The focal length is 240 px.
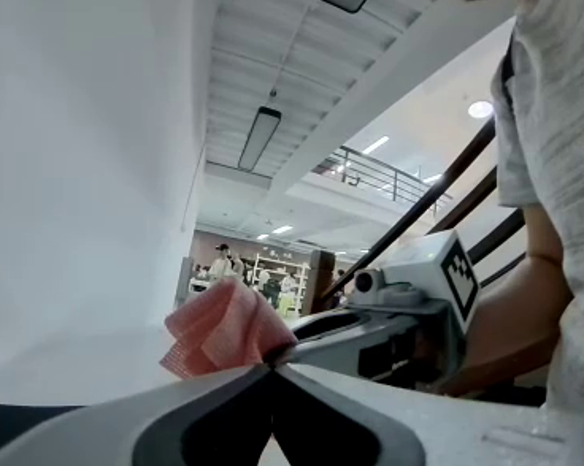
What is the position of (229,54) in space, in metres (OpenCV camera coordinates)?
(-0.467, -1.428, 1.635)

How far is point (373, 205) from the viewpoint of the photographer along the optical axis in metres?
4.85

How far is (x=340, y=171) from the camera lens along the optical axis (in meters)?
4.88

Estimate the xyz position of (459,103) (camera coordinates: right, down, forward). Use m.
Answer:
(2.375, -1.847, 2.861)

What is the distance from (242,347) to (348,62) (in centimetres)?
205.4

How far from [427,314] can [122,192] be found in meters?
0.90

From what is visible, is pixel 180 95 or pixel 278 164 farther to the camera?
pixel 278 164

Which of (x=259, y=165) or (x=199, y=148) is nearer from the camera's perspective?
(x=199, y=148)

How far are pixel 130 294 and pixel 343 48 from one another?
204.3cm

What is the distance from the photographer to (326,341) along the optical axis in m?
0.13

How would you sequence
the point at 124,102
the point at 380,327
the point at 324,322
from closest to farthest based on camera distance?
the point at 380,327
the point at 324,322
the point at 124,102

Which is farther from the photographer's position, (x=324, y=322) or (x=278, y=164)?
(x=278, y=164)

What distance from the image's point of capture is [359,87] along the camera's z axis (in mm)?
1798

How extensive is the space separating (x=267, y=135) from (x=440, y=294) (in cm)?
226.3

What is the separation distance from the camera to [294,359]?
0.12 metres

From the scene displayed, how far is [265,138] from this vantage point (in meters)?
2.25

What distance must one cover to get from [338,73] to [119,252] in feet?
6.38

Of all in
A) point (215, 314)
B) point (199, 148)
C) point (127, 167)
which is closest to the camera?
point (215, 314)

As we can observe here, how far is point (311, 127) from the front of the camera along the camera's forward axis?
8.342ft

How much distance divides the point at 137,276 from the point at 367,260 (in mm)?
1276

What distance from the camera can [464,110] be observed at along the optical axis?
2939mm

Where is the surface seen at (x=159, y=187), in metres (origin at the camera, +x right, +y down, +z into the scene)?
(-0.740, -0.265, 1.224)

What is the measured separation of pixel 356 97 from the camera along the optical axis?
187.5 centimetres
